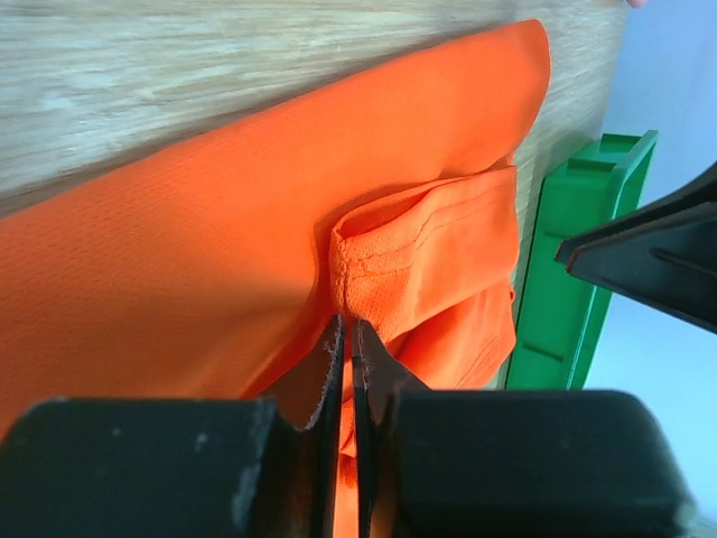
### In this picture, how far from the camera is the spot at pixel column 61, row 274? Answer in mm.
roughly 87 mm

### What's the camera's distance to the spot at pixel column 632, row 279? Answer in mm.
roughly 207 mm

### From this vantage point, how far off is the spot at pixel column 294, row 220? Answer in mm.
roughly 135 mm

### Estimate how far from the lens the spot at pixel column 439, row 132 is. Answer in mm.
roughly 185 mm

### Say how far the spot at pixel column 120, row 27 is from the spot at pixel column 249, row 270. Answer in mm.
roughly 64 mm

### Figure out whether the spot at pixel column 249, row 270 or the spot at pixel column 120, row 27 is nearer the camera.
the spot at pixel column 120, row 27

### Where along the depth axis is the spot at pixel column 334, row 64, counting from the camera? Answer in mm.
roughly 139 mm

